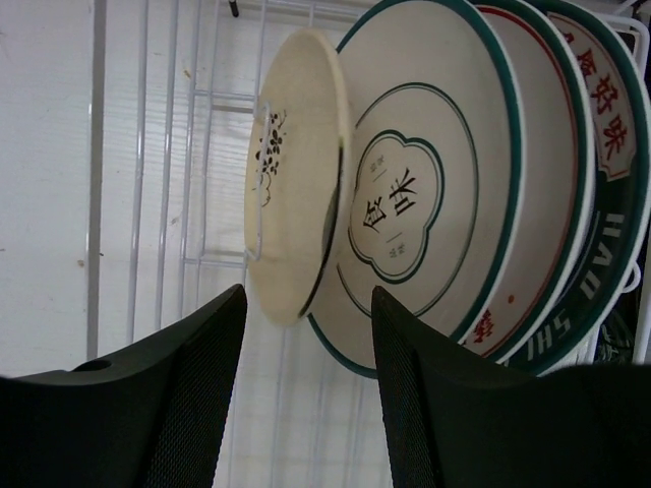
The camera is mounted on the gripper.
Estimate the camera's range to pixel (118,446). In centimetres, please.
6.1 centimetres

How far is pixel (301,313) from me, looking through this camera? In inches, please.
6.8 inches

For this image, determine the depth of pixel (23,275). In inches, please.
11.2 inches

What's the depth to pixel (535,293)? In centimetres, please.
13.5 centimetres

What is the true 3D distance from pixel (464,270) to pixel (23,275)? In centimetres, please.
30.2 centimetres

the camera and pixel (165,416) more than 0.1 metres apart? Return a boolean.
false

